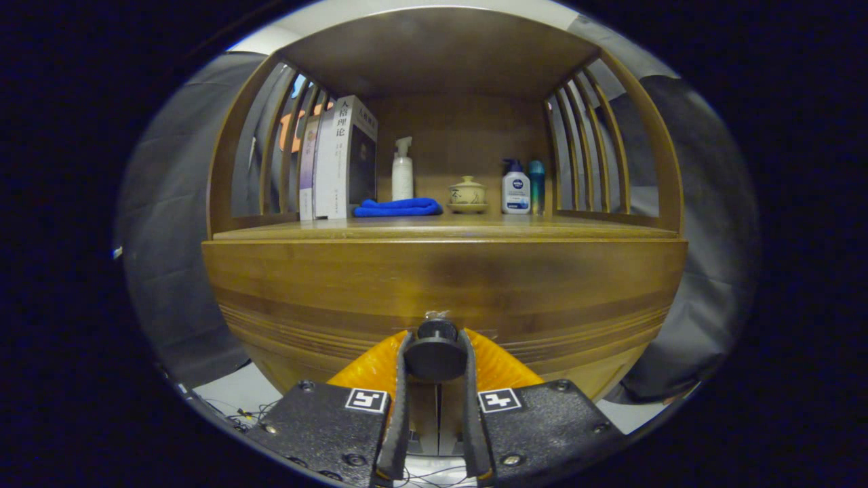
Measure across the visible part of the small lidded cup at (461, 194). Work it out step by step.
True size ≈ 6.9 cm
Edges: (449, 194), (485, 194)
Apparent size = 485 − 449 = 36 px
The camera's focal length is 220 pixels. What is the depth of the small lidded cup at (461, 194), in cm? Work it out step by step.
Depth = focal length × true size / apparent size = 220 × 6.9 / 36 = 42.2 cm
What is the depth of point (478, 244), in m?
0.127
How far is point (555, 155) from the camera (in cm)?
42.0
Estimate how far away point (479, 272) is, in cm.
13.0
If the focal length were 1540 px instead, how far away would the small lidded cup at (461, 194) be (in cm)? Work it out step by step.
Depth = focal length × true size / apparent size = 1540 × 6.9 / 36 = 295.2 cm
